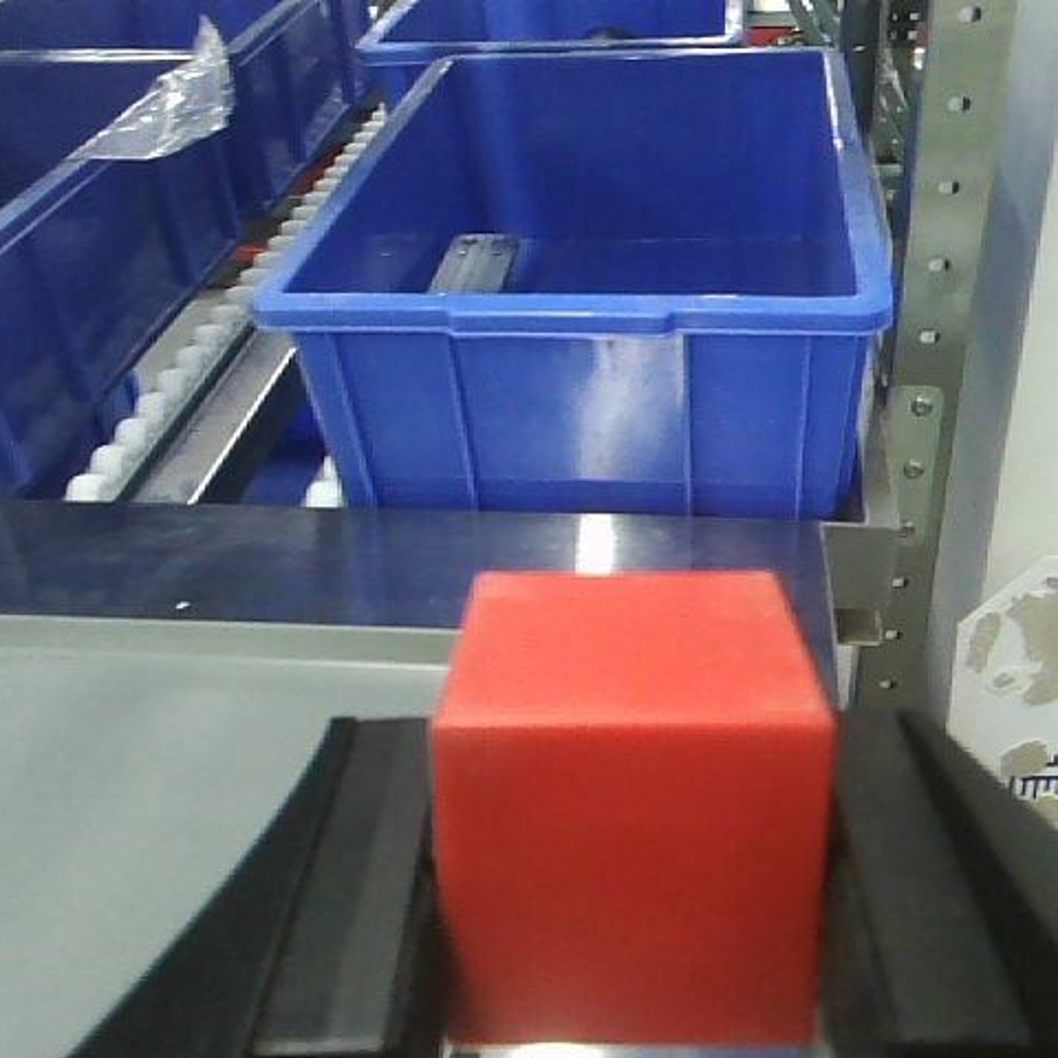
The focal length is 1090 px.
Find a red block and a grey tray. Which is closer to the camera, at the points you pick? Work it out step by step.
Red block: pixel (629, 807), depth: about 9.2 cm
Grey tray: pixel (71, 748), depth: about 47.5 cm
Compare the depths: 9.2 < 47.5
Closer: red block
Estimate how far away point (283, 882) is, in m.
0.087
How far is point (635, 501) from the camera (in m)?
0.644
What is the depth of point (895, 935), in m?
0.099
